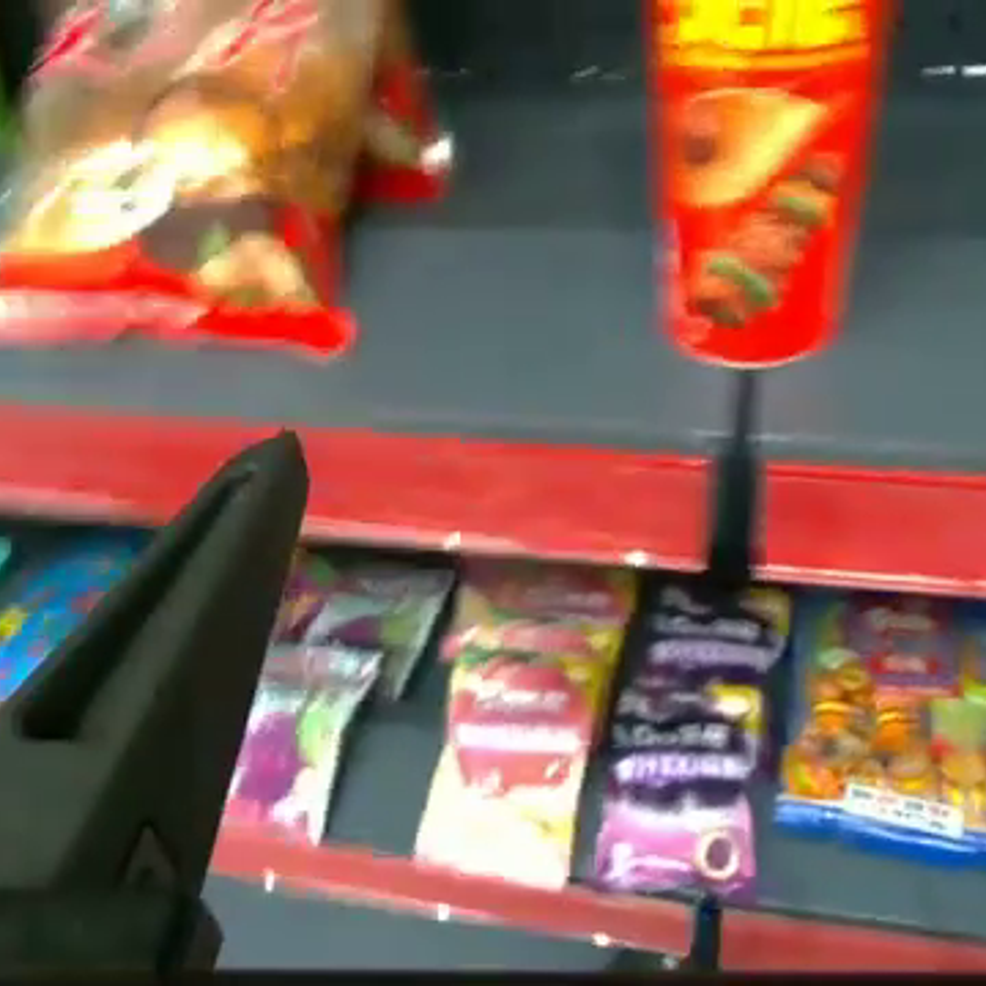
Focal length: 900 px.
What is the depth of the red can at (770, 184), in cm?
28.8
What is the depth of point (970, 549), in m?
0.285
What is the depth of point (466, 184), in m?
0.454
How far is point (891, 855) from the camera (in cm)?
59.3
